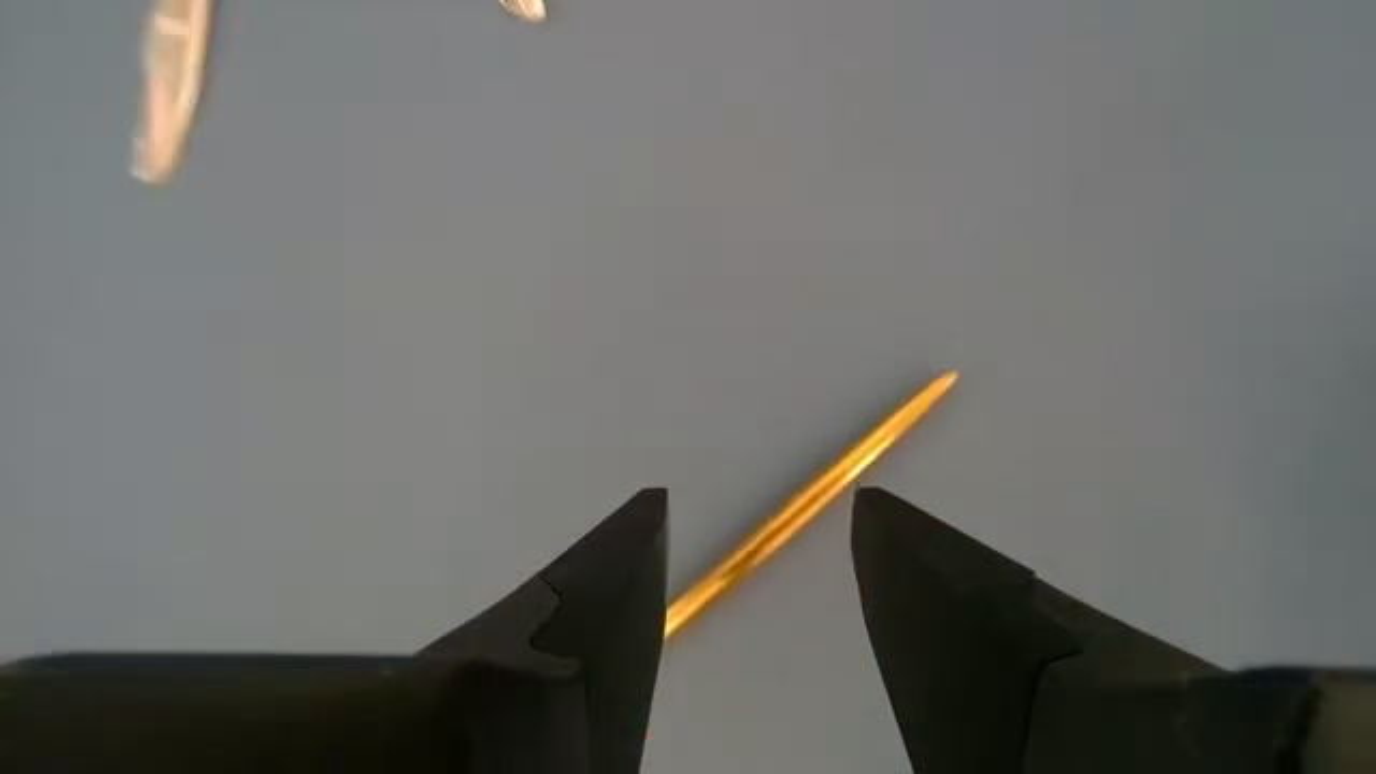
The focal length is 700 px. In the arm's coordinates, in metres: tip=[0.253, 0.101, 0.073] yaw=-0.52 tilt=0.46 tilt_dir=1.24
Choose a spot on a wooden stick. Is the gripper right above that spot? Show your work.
Wooden stick: at (807, 506)
Where the gripper would land: (761, 494)
Gap right in the image ≈ 0.012 m
Gap up in the image ≈ -0.003 m
Image right, in the arm's axes = (cos(yaw), sin(yaw)) = (cos(-0.52), sin(-0.52)) = (0.868, -0.497)
Image up, in the arm's axes = (-sin(yaw), cos(yaw)) = (0.497, 0.868)
Move = gap right · image right + gap up · image up = 0.012 · (0.868, -0.497) + (-0.003) · (0.497, 0.868) = (0.009, -0.009) m
Target = tip + move = (0.253, 0.101) + (0.009, -0.009) = (0.262, 0.092) m
Distance to move = √(0.009² + (-0.009)²) = 0.013 m
Lined up (within 0.02 m)? 0.013 < 0.02, so yes
